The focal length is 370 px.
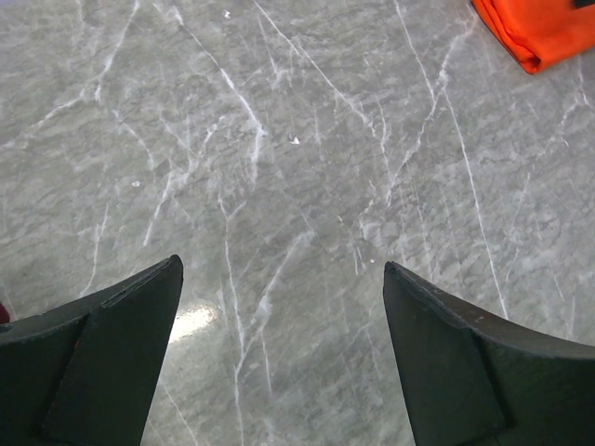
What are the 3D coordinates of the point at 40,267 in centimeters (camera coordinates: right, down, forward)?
(-23.6, 3.9, 33.2)

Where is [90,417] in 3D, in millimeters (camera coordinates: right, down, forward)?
(-49, 46, 85)

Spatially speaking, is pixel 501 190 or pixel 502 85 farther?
pixel 502 85

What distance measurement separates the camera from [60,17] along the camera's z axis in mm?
421

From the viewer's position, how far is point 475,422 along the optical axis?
75 millimetres

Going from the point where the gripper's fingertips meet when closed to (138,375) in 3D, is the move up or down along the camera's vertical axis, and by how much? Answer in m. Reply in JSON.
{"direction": "down", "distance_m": 0.028}

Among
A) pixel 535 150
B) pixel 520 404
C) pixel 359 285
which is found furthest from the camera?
pixel 535 150

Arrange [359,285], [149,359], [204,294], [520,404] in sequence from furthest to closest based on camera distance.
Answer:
[359,285]
[204,294]
[149,359]
[520,404]

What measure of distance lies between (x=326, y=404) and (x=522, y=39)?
1.768 ft

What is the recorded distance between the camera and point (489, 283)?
1.296 feet

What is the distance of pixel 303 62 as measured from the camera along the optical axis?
0.45 metres

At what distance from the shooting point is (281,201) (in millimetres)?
389

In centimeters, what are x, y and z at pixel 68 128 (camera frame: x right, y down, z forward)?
(-24.0, -10.2, 37.9)

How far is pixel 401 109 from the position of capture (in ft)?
1.49

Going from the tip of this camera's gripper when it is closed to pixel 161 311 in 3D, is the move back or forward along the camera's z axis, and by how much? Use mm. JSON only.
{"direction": "back", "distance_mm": 22}

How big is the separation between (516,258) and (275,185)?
285 mm

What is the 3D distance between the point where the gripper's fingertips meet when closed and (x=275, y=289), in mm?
214

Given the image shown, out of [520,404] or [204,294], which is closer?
[520,404]

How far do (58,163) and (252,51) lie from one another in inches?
10.02

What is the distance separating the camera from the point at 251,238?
14.61 inches

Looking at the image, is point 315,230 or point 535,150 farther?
point 535,150

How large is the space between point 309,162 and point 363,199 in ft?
0.24

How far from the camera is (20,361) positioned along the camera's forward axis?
63 mm

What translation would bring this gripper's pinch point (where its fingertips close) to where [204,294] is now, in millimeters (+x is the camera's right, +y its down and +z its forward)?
(-82, 48, 197)

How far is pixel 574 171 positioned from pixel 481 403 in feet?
1.70

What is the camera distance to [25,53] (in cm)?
39.9

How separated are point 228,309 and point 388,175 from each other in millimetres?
231
